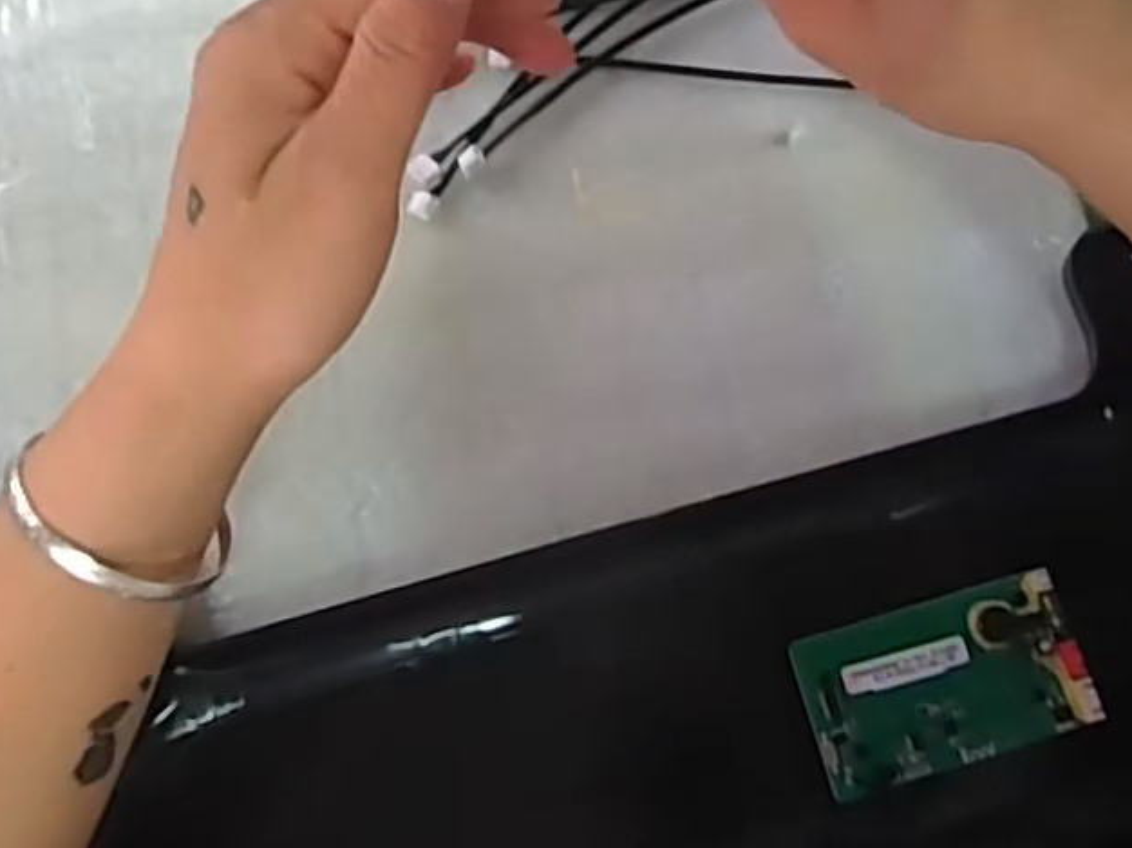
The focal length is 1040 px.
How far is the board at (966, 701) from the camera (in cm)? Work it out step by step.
Edges: (810, 726), (1077, 643)
True span ≈ 10.8 cm
Apparent span = √((1077 - 810)² + (726 - 643)²) = 280 px
Depth = focal length × true span / apparent span = 1040 × 10.8 / 280 = 40.1 cm
